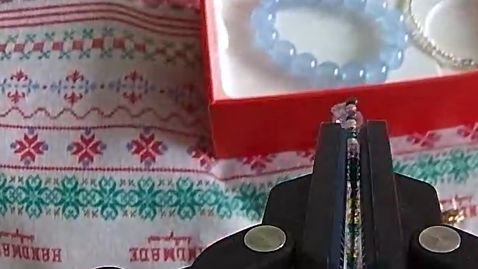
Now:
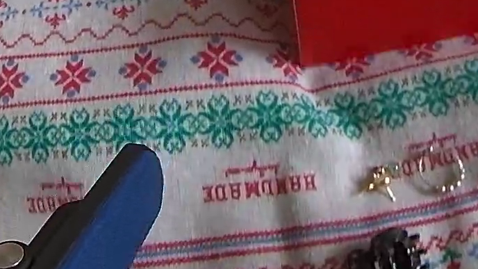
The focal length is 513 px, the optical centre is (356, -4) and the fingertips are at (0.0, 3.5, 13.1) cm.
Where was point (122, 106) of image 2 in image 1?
[69, 177]
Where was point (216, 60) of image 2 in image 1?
[146, 149]
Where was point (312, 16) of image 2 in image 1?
[224, 125]
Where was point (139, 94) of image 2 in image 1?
[83, 169]
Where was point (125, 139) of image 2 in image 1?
[70, 204]
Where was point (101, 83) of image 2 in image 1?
[52, 156]
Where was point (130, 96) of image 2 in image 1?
[75, 170]
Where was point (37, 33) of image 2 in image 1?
[0, 105]
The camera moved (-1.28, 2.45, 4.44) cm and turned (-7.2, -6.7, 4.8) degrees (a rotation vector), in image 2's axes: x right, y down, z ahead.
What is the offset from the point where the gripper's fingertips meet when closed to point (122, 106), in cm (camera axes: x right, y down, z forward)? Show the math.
Same point in image 1: (69, 177)
Lens distortion: too large to triangulate
Estimated depth ≈ 17.1 cm
Right of the camera ≈ -8.6 cm
Down from the camera ≈ 4.0 cm
From the fingertips = (right, down, depth) - fingertips = (-8.6, 4.0, 17.1) - (0.0, 3.5, 13.1) = (-8.6, 0.5, 4.0) cm
Between the fingers? no
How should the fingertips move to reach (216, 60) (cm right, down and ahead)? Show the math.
Same point in image 1: (146, 149)
Lens distortion: too large to triangulate
Estimated depth ≈ 18.6 cm
Right of the camera = (x - centre x) * depth / focal length = (216 - 356) * 18.6 / 513 = -5.1 cm
Down from the camera = (y - centre y) * depth / focal length = (60 - (-4)) * 18.6 / 513 = 2.3 cm
From the fingertips = (right, down, depth) - fingertips = (-5.1, 2.3, 18.6) - (0.0, 3.5, 13.1) = (-5.1, -1.2, 5.5) cm
Between the fingers? no
